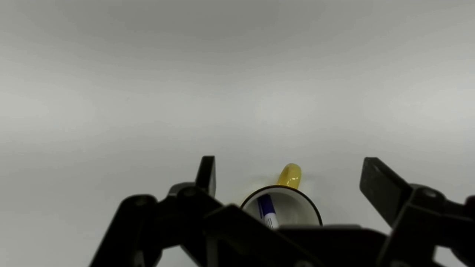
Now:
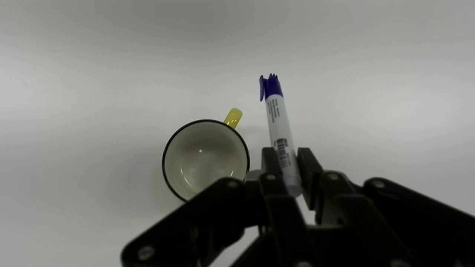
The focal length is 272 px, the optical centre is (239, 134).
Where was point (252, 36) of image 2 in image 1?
[298, 78]
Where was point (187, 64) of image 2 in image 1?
[235, 114]
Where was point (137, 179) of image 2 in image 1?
hidden
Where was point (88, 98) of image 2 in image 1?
[142, 157]
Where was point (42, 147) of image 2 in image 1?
[103, 211]
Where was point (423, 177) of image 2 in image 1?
out of view
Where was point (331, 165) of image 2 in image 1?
hidden
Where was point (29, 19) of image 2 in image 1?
[81, 83]
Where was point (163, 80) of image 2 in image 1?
[212, 133]
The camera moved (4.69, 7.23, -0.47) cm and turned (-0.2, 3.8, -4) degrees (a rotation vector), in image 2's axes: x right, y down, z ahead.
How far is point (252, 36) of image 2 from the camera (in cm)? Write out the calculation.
In image 1: (298, 78)
Lens distortion: small
With the camera's turn undone = (298, 78) rotated by (0.2, -3.8, 4) degrees = (283, 81)
Shift in y = 81 - 36 = 45 px
Pixels from centre = 81 - 134 = -53 px
Depth = (focal length * move down - pixels from centre * move ahead) / shift = (272 * 7.23 - (-53) * (-0.47)) / 45 = (1966.56 - 24.91) / 45 = 1941.65 / 45 = 43.1 cm
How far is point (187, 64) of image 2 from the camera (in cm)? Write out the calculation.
In image 1: (235, 114)
Lens distortion: small
With the camera's turn undone = (235, 114) rotated by (0.2, -3.8, 4) degrees = (218, 112)
Shift in y = 112 - 64 = 48 px
Pixels from centre = 112 - 134 = -22 px
Depth = (focal length * move down - pixels from centre * move ahead) / shift = (272 * 7.23 - (-22) * (-0.47)) / 48 = (1966.56 - 10.34) / 48 = 1956.22 / 48 = 40.8 cm
